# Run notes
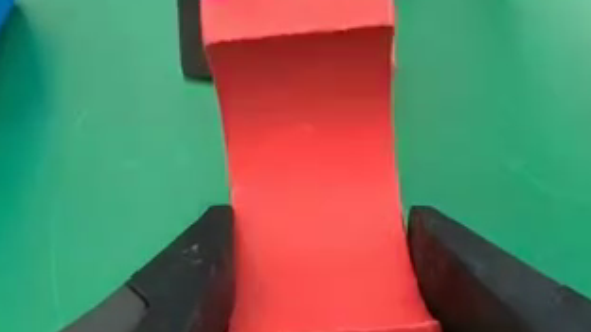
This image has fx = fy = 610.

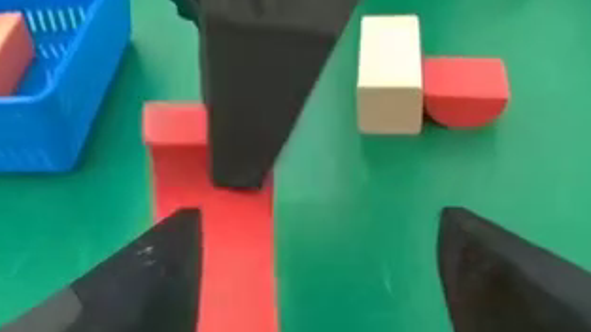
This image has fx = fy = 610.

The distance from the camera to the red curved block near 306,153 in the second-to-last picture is 4.0 inches.
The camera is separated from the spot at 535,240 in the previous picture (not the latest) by 9.3 inches.
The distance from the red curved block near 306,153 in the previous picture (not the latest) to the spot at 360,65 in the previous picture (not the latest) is 0.7 inches.
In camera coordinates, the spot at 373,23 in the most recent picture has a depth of 12.1 inches.
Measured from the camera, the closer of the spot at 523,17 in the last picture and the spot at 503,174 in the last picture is the spot at 503,174 in the last picture.
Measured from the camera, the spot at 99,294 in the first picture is 8.6 inches away.
